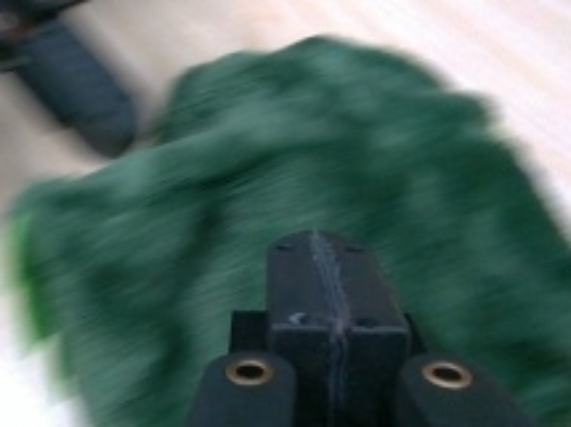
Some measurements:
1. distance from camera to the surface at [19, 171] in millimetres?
248 millimeters
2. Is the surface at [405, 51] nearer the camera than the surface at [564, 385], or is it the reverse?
the surface at [564, 385]
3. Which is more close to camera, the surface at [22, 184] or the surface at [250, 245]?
the surface at [250, 245]
